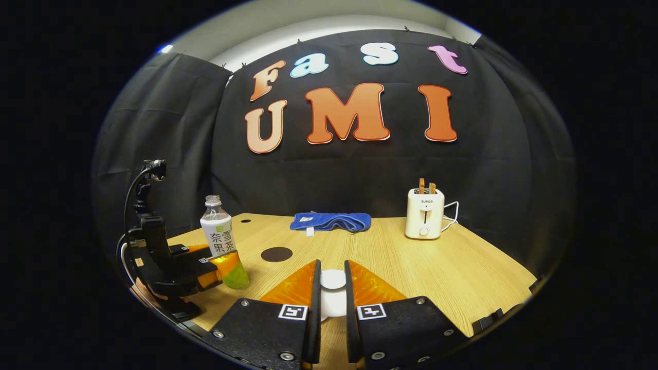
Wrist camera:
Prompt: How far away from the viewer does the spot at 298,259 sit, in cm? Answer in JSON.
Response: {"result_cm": 38.0}

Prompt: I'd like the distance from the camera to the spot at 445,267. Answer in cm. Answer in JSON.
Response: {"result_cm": 24.8}

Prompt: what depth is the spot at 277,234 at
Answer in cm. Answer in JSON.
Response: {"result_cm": 56.1}

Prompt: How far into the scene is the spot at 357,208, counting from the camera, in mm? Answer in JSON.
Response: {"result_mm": 681}

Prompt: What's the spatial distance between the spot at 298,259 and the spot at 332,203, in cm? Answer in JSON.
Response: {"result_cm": 36.6}

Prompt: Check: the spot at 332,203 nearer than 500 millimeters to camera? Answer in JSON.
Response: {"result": false}

